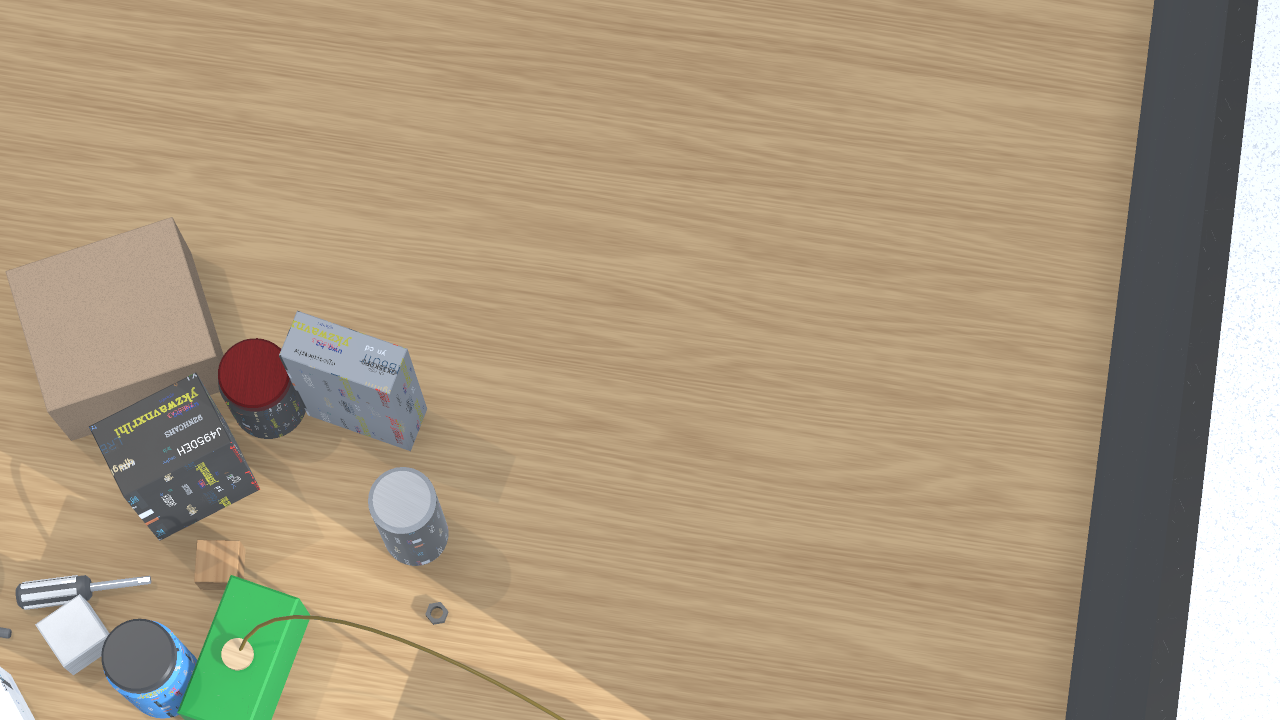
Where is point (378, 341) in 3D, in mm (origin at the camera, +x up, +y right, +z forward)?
(14, -200, 2282)

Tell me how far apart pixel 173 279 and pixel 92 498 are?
20.1 cm

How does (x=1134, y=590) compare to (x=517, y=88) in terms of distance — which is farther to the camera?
(x=517, y=88)

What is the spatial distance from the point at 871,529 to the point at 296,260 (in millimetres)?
530

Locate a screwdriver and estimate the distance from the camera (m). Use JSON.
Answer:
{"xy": [66, 590], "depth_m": 2.402}

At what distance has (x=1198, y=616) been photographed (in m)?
3.148

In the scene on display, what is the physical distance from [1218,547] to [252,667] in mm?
1248

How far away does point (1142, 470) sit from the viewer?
2120 mm

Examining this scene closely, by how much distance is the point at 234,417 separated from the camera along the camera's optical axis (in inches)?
95.56

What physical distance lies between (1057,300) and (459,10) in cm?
56.6

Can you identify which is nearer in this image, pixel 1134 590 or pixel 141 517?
pixel 1134 590

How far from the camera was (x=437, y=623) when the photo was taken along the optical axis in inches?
94.88

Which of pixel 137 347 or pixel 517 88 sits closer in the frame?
pixel 137 347

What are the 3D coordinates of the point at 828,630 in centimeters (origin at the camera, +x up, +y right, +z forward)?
(-21.9, 15.2, 240.7)

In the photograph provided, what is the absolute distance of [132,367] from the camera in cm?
237.1

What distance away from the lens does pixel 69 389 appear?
2367 millimetres

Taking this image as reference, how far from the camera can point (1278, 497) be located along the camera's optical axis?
3.181 metres

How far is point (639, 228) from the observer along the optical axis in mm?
2500
